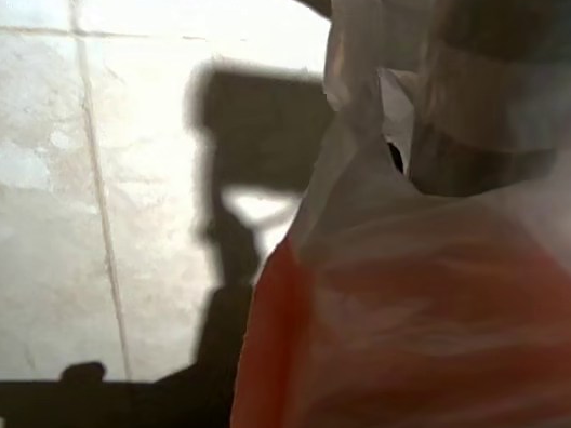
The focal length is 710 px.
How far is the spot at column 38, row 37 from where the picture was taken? That's 37.5 cm.
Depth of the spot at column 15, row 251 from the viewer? Depth: 47.5 cm.
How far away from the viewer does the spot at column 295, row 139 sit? It's roughly 42.2 cm from the lens.
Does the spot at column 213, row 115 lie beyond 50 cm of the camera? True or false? false
